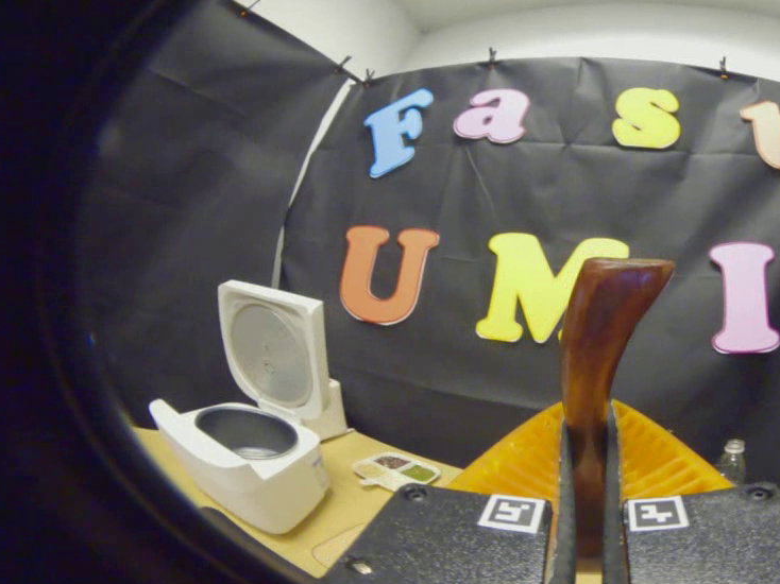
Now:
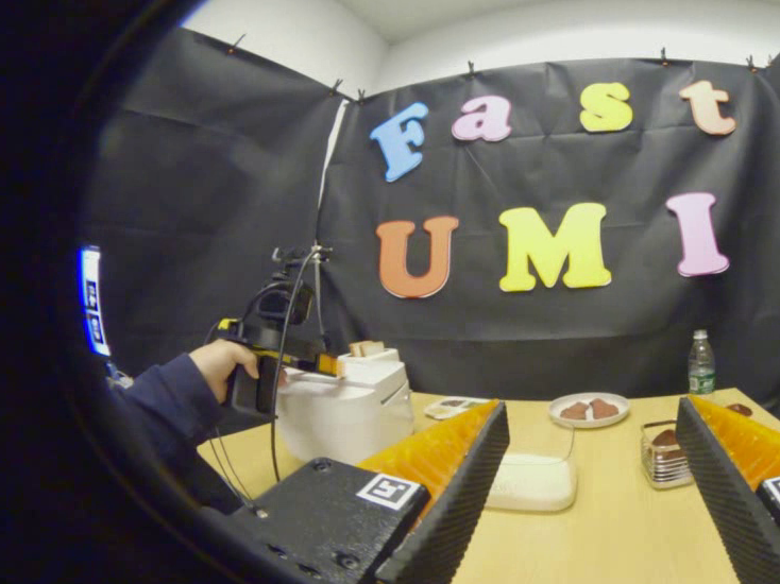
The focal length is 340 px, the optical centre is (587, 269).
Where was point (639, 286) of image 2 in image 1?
[657, 358]
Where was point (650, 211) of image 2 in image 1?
[687, 259]
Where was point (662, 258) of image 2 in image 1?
[694, 326]
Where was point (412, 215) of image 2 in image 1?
[389, 221]
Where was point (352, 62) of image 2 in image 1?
[372, 42]
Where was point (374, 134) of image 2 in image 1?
[369, 120]
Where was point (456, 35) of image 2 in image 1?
[494, 28]
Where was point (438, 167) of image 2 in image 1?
[430, 167]
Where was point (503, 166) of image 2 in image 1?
[507, 175]
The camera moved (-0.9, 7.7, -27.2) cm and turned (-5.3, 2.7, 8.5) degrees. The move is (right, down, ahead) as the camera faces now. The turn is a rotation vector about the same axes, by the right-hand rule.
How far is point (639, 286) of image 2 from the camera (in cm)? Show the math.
Match in image 1: (657, 358)
Lens distortion: too large to triangulate
Depth ≈ 106.3 cm
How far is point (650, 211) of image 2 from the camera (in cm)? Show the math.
Match in image 1: (687, 259)
Lens distortion: too large to triangulate
Depth ≈ 110.2 cm
